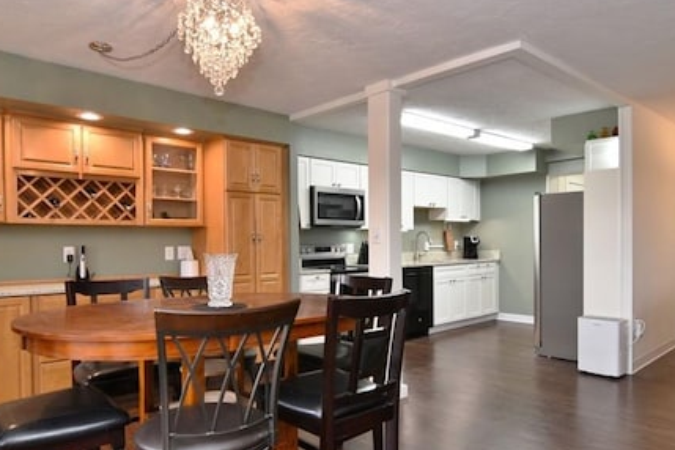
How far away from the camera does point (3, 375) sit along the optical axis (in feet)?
10.8

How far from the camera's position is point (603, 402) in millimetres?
3712

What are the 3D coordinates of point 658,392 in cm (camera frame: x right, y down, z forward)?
(254, 133, 394)

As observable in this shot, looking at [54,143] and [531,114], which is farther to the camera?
[531,114]

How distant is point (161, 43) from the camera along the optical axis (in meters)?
3.21

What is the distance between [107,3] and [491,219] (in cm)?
637

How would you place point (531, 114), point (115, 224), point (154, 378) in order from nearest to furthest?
point (154, 378) → point (115, 224) → point (531, 114)

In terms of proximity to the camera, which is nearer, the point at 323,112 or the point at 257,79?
the point at 257,79

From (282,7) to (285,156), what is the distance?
2.35 metres

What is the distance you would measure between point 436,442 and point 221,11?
2.64 metres

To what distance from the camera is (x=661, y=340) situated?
5222mm

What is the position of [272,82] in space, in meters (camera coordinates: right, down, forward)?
(-0.51, -1.12, 4.01)

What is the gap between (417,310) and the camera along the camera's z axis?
610cm

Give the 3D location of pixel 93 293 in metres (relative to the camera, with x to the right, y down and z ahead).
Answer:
(-1.30, 0.37, 2.63)

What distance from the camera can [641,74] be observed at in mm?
3944

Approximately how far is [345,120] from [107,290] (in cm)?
326

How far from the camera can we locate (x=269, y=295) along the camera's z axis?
287 cm

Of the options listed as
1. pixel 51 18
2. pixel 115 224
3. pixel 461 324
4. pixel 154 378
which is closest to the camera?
pixel 154 378

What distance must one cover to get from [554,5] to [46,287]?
3748 mm

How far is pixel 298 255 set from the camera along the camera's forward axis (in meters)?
5.10

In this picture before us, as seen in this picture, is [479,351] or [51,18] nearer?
[51,18]

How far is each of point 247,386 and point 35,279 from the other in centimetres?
250

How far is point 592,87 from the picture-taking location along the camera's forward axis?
4113mm
